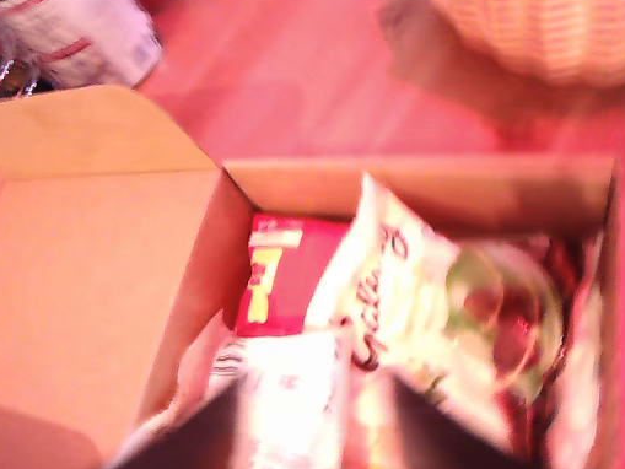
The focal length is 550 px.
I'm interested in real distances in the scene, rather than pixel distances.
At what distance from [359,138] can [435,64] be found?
0.240 ft

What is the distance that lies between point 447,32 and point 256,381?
0.282 metres

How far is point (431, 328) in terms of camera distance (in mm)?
262

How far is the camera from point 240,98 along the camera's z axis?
436 millimetres

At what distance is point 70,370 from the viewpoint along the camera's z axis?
29.0 cm

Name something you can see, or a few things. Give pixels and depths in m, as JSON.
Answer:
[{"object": "box", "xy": [54, 295], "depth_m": 0.321}]

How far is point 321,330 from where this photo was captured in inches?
10.43

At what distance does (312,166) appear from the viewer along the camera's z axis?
29.4 cm

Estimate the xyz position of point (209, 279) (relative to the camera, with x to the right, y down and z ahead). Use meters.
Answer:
(-0.057, 0.025, 0.302)

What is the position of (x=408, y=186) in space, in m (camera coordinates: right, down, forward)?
(0.049, -0.025, 0.285)

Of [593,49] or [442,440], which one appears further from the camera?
[593,49]

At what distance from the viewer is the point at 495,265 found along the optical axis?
0.257m

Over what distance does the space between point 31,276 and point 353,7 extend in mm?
306

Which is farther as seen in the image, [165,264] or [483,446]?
[165,264]

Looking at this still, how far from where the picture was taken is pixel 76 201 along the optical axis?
1.150 ft

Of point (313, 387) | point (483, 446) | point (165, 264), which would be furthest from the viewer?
point (165, 264)

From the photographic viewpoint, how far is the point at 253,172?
0.309 metres

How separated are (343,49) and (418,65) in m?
0.063
